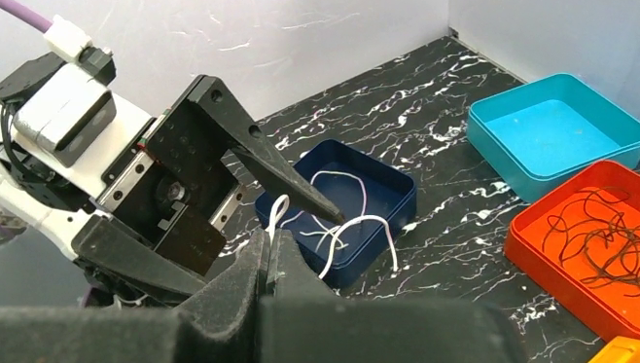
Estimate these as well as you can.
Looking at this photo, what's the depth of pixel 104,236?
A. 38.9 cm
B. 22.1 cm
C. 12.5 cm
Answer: B. 22.1 cm
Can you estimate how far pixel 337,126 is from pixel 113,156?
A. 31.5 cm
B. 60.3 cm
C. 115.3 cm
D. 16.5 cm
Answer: B. 60.3 cm
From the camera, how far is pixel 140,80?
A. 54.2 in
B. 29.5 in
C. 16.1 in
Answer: B. 29.5 in
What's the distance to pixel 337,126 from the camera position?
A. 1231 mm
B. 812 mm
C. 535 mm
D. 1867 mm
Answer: B. 812 mm
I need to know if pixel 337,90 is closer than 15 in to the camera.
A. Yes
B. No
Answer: B. No
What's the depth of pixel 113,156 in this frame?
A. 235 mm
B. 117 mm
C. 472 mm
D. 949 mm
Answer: A. 235 mm
